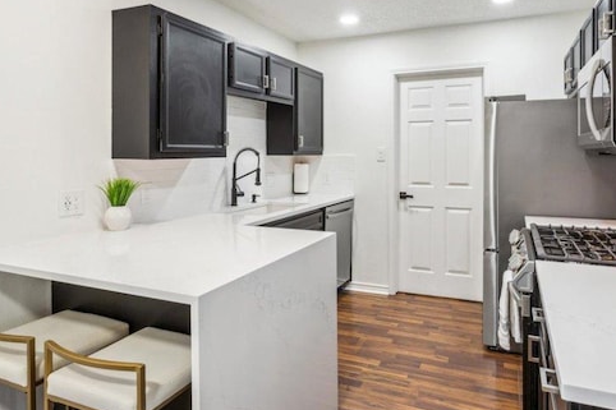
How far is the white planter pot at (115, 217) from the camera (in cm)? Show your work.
Edge pixels: (102, 218), (131, 218)
Actual size: about 15.5 cm
Size in the image = 131 - 102 = 29 px
Focal length: about 410 px
Depth = focal length * actual size / size in the image = 410 * 15.5 / 29 = 219.1 cm
